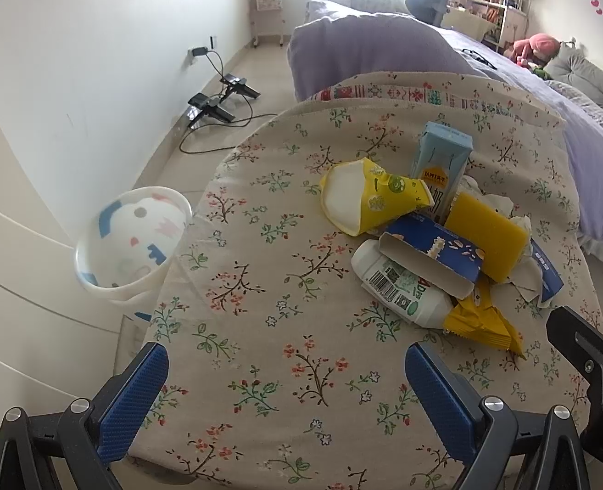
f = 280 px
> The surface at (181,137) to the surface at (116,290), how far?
It's about 102.4 cm.
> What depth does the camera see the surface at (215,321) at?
The camera is 24.1 cm from the surface at (215,321).
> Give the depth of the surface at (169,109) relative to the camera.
Somewhere near 96.8 cm.
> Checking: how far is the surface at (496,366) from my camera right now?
The depth is 20.9 cm.
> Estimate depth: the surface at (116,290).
It's roughly 27.2 cm from the lens.
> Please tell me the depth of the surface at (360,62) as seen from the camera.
33.1 cm, roughly.
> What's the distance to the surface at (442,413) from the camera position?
Estimated at 7.0 cm.
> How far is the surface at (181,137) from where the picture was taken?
Approximately 109.6 cm.
